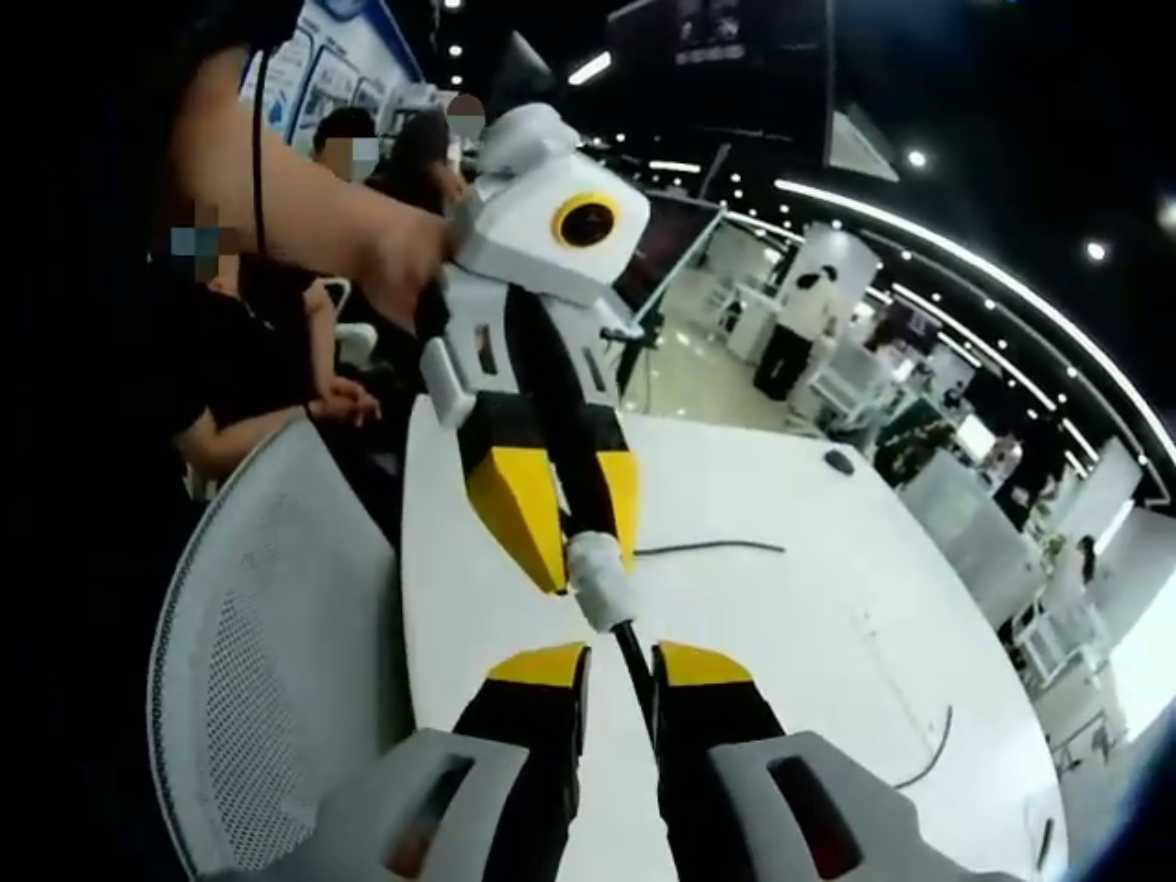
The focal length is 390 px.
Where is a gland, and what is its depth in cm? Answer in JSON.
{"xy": [598, 576], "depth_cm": 11.9}
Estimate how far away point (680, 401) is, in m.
2.79
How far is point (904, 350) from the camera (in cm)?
267.8
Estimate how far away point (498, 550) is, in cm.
37.8
